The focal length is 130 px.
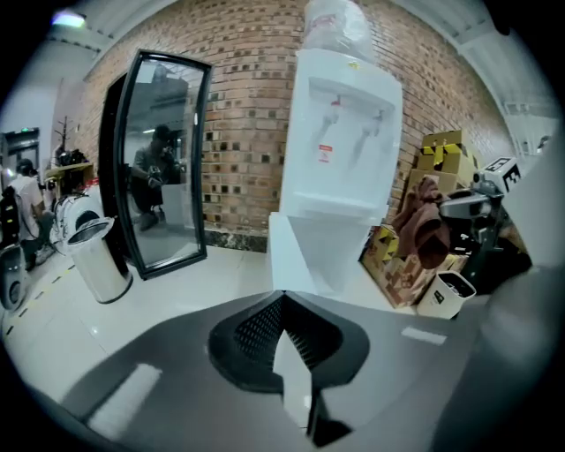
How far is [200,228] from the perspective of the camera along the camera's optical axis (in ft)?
2.09

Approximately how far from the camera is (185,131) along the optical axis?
0.45 m

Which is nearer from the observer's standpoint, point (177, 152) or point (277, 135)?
point (177, 152)

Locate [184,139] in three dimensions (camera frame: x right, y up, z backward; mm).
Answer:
(-436, 384, -460)

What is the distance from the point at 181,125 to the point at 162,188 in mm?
292

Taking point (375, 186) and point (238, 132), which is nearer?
point (375, 186)

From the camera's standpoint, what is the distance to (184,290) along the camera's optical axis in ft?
1.61

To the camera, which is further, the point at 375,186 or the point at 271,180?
the point at 271,180

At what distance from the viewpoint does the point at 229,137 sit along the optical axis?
2.034 ft

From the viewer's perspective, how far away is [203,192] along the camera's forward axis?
741 millimetres

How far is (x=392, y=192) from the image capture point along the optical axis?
0.69 meters

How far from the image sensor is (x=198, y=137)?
1.557 ft

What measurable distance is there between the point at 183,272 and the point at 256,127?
852mm

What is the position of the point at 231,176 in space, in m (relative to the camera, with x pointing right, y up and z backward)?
(-0.282, 0.276, -0.699)

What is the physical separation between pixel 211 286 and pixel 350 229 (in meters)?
0.63

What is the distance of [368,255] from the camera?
2.536 ft

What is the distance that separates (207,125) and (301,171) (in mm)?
698

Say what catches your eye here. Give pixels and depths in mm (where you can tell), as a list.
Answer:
- cloth (425, 225)
- dispenser (339, 151): 300 mm
- small white container (447, 295)
